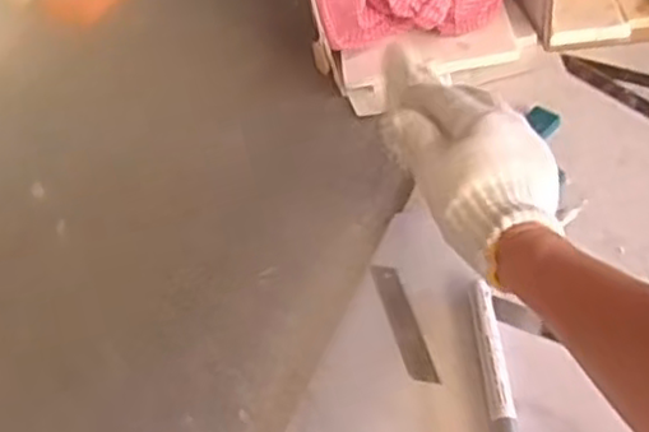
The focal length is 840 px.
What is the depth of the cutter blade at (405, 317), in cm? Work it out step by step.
Edges: (381, 265), (426, 382)
Actual size ≈ 8.5 cm
Size in the image = sqrt((426 - 381)^2 + (382 - 265)^2) = 125 px
Distance from the camera = focal length * actual size / size in the image = 840 * 8.5 / 125 = 57.1 cm
